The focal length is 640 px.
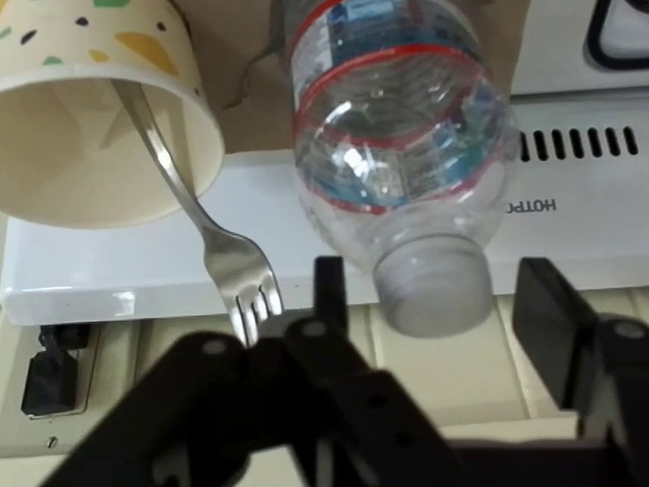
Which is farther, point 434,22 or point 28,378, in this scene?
point 28,378

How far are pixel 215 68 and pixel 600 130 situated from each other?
0.851 feet

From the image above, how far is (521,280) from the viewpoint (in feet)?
0.548

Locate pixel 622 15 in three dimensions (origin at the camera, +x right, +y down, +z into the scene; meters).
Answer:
(0.172, -0.132, 0.374)

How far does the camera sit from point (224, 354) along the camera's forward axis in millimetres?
115

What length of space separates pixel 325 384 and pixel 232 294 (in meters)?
0.145

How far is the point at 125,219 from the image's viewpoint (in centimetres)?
25.0

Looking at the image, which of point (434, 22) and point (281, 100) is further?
point (281, 100)

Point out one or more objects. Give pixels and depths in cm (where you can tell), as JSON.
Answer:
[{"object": "fork", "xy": [237, 264], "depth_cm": 24.2}, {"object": "cardboard box", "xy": [233, 9], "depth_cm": 22.6}, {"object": "clear bottle", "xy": [395, 113]}, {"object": "cup", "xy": [70, 34], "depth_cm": 18.5}]

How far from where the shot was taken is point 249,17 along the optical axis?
229 mm

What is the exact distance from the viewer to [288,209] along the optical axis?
15.14 inches

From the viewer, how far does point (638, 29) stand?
1.254 feet

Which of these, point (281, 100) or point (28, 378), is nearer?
point (281, 100)

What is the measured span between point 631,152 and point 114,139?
301 mm

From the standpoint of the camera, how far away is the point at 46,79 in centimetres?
17.5

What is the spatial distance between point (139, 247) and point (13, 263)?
0.072 m

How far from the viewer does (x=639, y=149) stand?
392 millimetres

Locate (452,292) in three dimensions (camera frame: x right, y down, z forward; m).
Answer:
(0.030, 0.011, 0.151)
